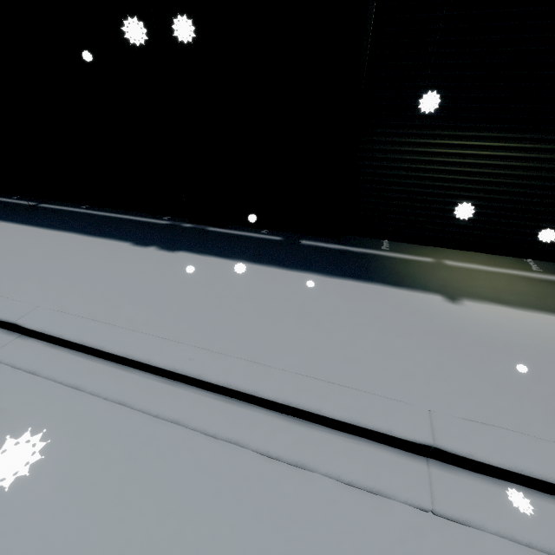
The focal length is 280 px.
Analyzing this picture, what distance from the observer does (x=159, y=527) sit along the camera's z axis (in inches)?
83.7

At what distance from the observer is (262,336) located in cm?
345

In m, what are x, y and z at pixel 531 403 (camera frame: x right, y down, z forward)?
(2.50, 1.25, 2.74)

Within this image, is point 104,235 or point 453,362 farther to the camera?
point 104,235

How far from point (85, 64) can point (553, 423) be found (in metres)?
9.06

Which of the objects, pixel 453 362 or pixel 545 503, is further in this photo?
pixel 453 362

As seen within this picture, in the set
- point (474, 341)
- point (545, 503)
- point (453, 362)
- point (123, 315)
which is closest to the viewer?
point (545, 503)

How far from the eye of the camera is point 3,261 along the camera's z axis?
497 cm

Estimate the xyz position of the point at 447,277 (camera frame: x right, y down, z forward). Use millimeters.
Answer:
(2852, 7, 4645)

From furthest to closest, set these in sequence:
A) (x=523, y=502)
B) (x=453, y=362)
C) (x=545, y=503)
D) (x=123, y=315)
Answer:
(x=123, y=315) → (x=453, y=362) → (x=545, y=503) → (x=523, y=502)

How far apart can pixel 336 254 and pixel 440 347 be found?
2.48 m

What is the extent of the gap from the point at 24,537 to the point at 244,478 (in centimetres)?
165

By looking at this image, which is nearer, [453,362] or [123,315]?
[453,362]

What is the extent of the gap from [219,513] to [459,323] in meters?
3.48

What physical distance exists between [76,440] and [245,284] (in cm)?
269

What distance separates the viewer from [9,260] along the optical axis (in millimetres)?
5000

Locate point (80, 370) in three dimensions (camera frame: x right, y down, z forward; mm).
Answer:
(-2294, 1084, 3227)

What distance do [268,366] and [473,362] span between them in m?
2.32

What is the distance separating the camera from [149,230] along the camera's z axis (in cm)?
618

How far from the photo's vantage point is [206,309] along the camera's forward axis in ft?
12.8

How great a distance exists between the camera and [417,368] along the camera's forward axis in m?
3.08

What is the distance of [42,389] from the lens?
10.2 feet

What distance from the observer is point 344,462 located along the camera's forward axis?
2.43 metres
